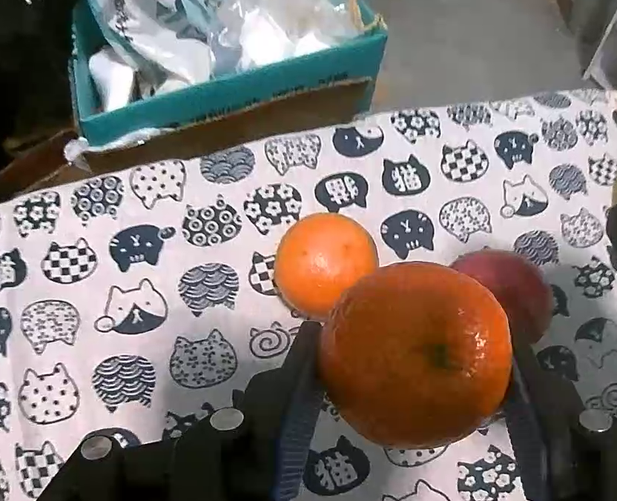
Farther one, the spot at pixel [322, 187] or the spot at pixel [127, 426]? The spot at pixel [322, 187].
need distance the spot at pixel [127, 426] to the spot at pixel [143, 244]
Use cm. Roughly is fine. About 12cm.
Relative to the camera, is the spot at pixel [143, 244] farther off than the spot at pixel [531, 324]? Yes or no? Yes.
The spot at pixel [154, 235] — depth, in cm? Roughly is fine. About 31cm.
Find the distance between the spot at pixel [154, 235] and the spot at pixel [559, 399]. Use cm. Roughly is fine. About 28cm.
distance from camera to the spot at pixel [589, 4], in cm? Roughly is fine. About 107cm.
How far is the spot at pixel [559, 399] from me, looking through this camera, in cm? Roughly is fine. About 8cm.
